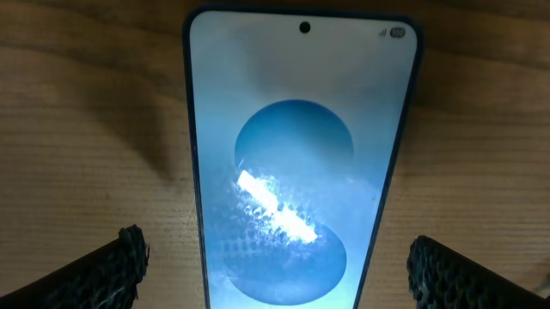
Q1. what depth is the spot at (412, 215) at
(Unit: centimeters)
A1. about 12.5cm

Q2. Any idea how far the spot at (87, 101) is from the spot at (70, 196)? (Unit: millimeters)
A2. about 45mm

